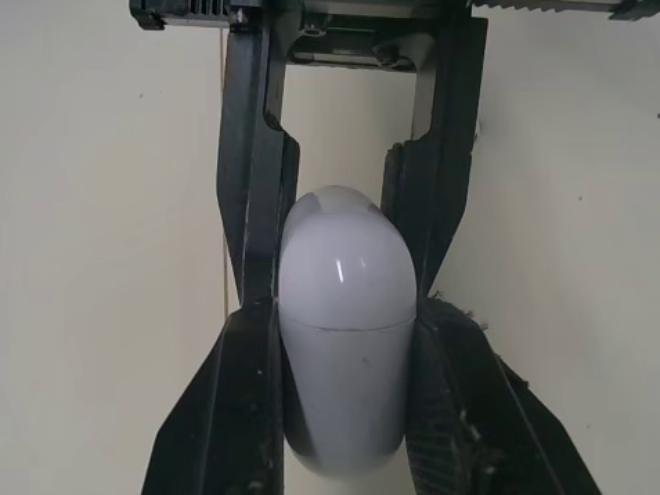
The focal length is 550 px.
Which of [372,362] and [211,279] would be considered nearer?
[372,362]

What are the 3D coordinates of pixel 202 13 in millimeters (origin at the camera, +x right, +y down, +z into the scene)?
(-26, -48, 111)

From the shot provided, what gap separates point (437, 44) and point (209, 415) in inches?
3.33

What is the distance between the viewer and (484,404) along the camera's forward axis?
2.56 inches

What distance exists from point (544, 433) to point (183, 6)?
0.335 ft

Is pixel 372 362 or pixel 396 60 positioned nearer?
pixel 372 362

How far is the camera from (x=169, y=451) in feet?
0.201

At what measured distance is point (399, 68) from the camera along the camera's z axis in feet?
0.438

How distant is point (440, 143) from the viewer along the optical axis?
0.361 ft

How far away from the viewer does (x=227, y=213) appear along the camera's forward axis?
108 millimetres

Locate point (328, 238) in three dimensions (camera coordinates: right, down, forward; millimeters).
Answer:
(0, -1, 79)

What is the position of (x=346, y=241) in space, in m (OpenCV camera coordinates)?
(0.002, -0.001, 0.078)

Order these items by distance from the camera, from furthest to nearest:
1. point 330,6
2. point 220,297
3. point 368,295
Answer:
point 220,297
point 330,6
point 368,295

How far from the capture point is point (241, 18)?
0.359ft

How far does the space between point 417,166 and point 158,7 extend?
0.063 meters

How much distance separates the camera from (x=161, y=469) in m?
0.059

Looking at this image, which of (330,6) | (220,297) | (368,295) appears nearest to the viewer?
(368,295)

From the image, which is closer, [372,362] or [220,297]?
[372,362]

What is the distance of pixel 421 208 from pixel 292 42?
0.150 feet

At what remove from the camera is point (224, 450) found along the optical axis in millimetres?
60

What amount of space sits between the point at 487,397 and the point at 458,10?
0.076 metres

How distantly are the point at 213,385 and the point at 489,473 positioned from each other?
34 mm

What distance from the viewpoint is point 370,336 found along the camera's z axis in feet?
0.248
